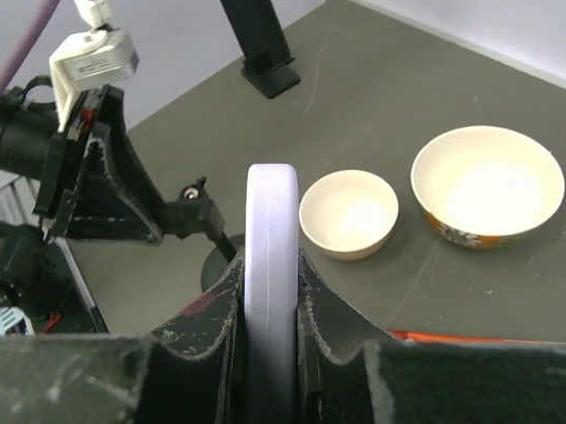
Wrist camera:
Of pixel <543, 191> and pixel <239, 309>, which sits deeper in the scene?
pixel <543, 191>
What is the range offset of pixel <540, 75> behind pixel <44, 191>? I need it in inches.
12.3 in
Checking: how far is pixel <343, 287> from pixel <44, 191>? I need it in inches.
13.0 in
Depth reading at pixel <343, 287>? I need it in inches.
19.6 in
What's the range from the camera to pixel <17, 310>? I need it in inches.
23.4 in
distance from camera to pixel <86, 289>? I need it in inches.
23.1 in
How far does pixel <239, 309> sit from pixel <86, 289>? I need it in inches.
22.2 in
